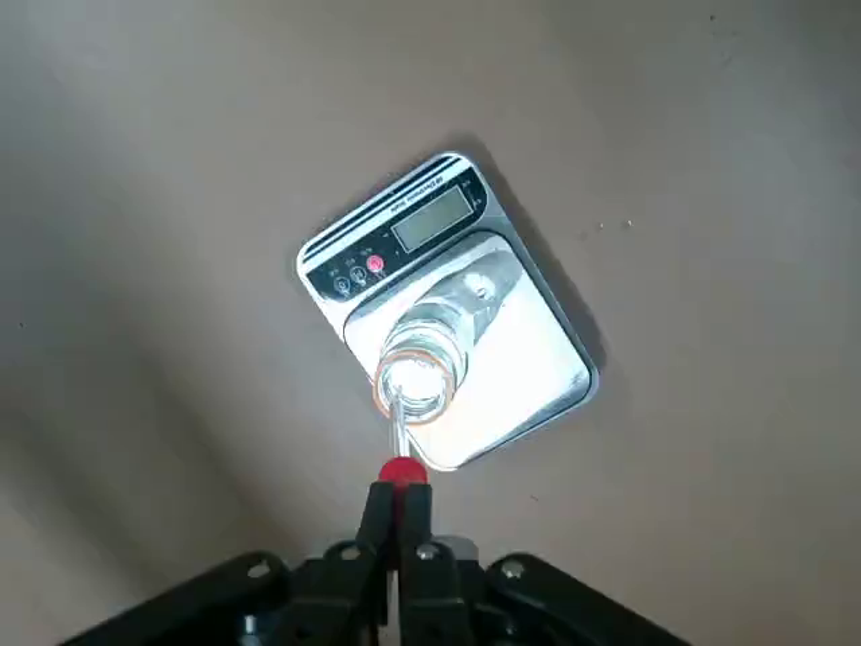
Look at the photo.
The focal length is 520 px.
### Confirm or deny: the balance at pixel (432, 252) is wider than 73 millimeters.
Yes

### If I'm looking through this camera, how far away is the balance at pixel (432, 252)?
36 centimeters

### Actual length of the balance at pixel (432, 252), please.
20 centimeters

